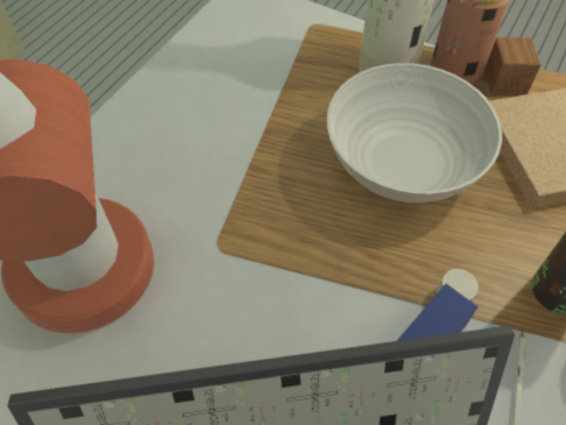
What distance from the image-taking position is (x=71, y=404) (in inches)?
13.75

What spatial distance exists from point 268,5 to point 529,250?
0.495 meters

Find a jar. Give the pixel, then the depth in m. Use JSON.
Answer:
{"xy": [472, 18], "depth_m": 0.658}

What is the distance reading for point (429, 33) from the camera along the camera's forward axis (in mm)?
2121

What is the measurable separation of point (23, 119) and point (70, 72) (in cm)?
172.5

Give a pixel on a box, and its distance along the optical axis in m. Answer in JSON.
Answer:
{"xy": [561, 148], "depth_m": 0.657}

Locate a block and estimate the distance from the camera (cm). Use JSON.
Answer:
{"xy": [511, 66], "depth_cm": 70.0}

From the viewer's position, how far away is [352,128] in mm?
680

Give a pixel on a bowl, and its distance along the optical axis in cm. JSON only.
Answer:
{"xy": [414, 132], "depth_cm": 69.8}

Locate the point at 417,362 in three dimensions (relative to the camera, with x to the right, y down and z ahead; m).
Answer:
(0.084, 0.094, 0.367)

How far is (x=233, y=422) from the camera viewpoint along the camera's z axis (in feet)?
1.248

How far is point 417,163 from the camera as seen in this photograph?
0.674 m

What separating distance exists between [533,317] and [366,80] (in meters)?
0.314

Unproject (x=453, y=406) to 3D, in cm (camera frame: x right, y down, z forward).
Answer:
(11.8, 13.4, 40.4)

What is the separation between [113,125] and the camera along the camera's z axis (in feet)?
2.347

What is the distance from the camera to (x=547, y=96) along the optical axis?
2.310 feet

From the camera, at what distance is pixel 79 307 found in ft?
1.783

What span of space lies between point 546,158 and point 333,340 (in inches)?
12.57
